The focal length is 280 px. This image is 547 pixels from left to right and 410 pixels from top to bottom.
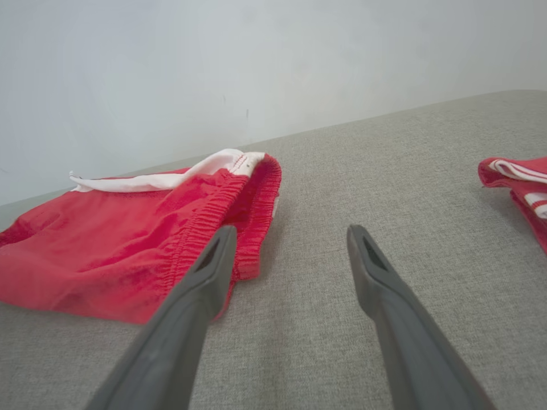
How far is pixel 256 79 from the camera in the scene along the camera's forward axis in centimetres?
47.6

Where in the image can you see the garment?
[125,251]

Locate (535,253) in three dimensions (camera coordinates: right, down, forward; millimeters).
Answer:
(142, 27, 134)

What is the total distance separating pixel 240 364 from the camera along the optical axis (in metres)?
0.14

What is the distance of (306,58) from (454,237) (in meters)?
0.39

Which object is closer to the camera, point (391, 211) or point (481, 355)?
point (481, 355)

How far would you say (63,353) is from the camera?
181 millimetres

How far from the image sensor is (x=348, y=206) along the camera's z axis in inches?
8.12

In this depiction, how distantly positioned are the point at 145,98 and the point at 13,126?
0.931 ft

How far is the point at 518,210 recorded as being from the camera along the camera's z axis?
0.16 metres

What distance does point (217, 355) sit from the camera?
0.15 metres

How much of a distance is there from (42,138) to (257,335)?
0.64 m

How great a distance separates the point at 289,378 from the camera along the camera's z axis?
0.427 ft

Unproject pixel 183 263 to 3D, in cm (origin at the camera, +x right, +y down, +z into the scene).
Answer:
(-4.6, 3.0, 14.8)

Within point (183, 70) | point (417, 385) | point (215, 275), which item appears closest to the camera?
point (417, 385)

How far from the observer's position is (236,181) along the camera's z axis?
0.548 ft

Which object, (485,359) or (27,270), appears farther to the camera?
(27,270)

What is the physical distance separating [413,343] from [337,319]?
8.7cm
